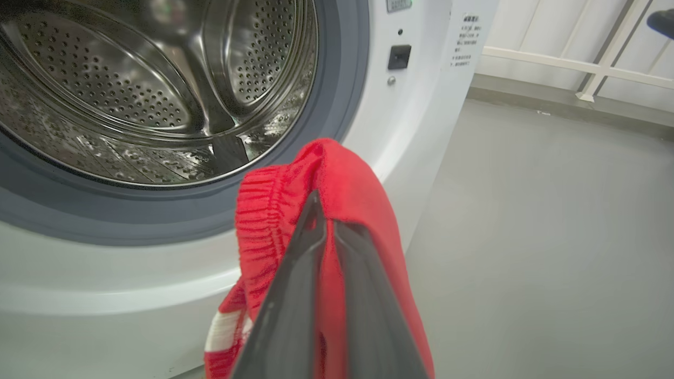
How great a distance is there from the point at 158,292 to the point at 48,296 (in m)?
0.099

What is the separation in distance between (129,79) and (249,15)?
25.9 cm

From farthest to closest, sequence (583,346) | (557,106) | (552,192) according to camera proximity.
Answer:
(557,106)
(552,192)
(583,346)

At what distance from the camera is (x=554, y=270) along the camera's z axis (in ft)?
2.083

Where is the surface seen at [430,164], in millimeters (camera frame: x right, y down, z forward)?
(127, -34, 365)

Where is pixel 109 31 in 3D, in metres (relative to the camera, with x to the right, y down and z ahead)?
(-0.385, -0.268, 0.423)

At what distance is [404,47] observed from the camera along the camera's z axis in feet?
0.840

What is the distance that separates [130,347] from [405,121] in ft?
1.469

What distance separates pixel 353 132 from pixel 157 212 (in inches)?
8.96

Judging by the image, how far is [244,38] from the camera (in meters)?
0.529

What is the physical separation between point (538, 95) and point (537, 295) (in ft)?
4.265

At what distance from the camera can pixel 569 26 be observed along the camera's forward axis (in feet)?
4.355

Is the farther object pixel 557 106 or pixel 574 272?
pixel 557 106

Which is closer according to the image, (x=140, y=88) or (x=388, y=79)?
(x=388, y=79)

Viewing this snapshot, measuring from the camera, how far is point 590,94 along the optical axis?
4.703 ft

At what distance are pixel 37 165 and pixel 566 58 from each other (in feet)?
6.932

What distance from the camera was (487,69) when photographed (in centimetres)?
162.7

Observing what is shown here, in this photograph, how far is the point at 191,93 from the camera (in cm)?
54.6

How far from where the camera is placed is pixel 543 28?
1.411 meters

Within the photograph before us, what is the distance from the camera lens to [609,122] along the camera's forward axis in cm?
127.4

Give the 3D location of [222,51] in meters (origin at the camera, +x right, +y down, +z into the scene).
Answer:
(-0.233, -0.279, 0.524)

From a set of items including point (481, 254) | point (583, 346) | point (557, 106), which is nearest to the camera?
point (583, 346)

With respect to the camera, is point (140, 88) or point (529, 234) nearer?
point (140, 88)
